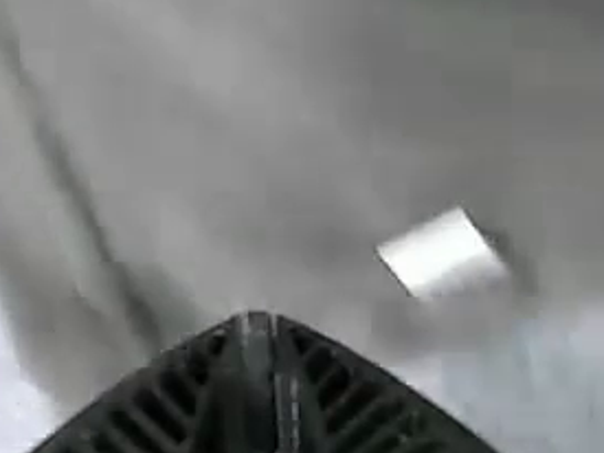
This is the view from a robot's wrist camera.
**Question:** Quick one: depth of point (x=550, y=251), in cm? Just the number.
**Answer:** 18.0

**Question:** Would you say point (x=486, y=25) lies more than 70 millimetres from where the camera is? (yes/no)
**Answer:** Yes

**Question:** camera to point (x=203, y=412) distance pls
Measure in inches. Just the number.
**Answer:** 4.3

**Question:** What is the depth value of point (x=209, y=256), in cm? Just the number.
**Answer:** 18.1

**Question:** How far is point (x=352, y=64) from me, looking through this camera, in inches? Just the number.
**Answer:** 6.8

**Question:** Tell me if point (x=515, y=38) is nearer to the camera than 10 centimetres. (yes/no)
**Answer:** No

